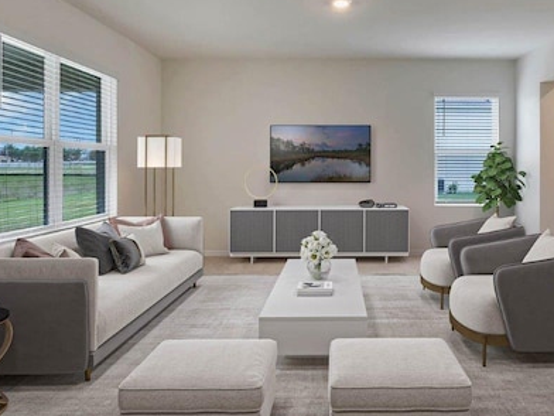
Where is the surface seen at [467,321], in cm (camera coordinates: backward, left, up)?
(-340, -120, -72)

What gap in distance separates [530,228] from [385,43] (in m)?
2.93

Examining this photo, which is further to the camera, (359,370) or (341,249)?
(341,249)

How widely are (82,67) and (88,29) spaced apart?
0.40 meters

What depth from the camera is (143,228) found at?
5385 mm

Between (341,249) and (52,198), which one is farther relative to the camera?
(341,249)

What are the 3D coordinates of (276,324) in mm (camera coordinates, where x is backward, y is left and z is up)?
(-3323, -1, -694)

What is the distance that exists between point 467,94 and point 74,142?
494 cm

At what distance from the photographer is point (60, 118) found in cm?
522

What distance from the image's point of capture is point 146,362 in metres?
2.49

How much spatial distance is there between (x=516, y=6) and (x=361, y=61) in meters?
2.82

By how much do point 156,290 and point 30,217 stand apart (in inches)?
50.1

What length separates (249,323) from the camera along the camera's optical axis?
435 cm

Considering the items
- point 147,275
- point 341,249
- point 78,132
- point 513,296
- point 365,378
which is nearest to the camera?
point 365,378

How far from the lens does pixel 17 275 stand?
3262mm

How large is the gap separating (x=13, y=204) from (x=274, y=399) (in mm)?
2818

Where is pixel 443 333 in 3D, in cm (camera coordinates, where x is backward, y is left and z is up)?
(-390, -120, -91)

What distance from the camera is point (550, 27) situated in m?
5.53

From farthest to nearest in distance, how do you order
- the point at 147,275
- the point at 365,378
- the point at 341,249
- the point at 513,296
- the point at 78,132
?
the point at 341,249 > the point at 78,132 > the point at 147,275 > the point at 513,296 > the point at 365,378

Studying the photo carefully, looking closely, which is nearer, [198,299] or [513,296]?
[513,296]

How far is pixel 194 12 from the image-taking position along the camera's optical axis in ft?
17.7

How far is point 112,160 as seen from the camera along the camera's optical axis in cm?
634

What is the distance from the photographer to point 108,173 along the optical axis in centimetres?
629
